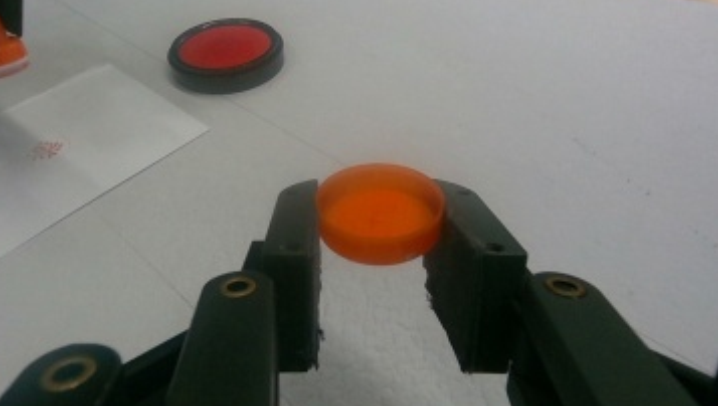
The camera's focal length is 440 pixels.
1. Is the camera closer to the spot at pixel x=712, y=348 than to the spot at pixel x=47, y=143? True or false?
true
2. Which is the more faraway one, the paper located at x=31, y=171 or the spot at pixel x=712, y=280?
paper located at x=31, y=171
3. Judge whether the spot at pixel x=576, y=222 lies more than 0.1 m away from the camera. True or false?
true
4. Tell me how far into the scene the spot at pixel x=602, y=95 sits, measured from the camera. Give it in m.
0.246
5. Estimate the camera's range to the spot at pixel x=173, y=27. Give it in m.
0.299
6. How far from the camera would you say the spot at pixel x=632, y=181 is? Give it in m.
0.201
